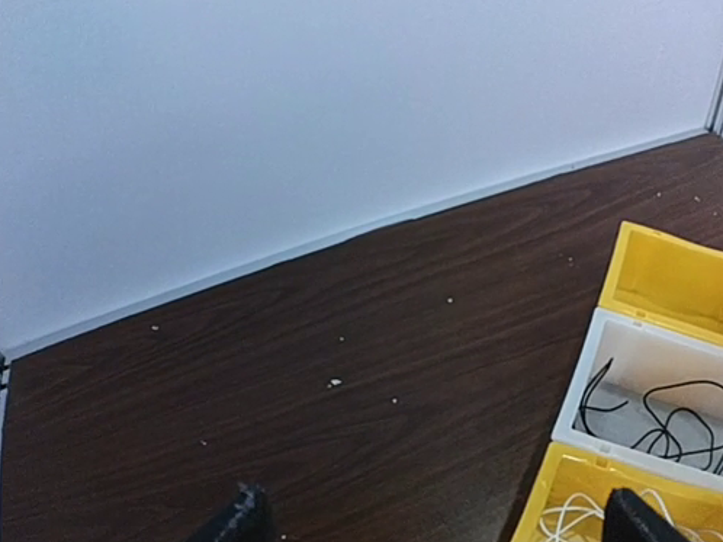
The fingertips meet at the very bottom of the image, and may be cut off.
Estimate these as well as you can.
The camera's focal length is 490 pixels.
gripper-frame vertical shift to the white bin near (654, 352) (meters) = down: 0.122
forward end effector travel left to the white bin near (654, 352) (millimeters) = 233
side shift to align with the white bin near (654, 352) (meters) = right: 0.170
